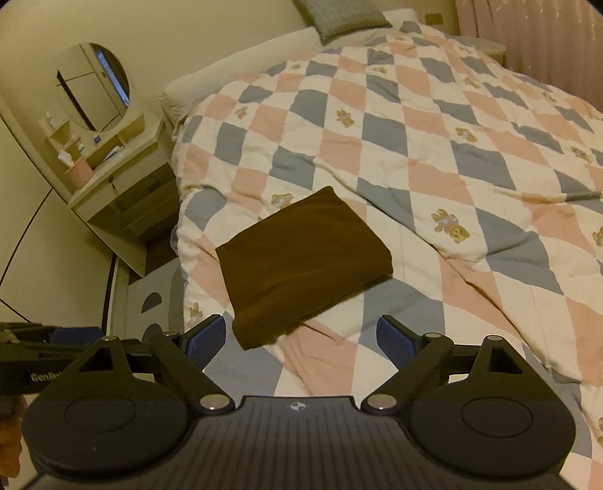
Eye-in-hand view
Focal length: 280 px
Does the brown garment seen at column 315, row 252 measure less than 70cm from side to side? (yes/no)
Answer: yes
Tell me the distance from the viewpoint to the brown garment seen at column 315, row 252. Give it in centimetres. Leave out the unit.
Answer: 46.3
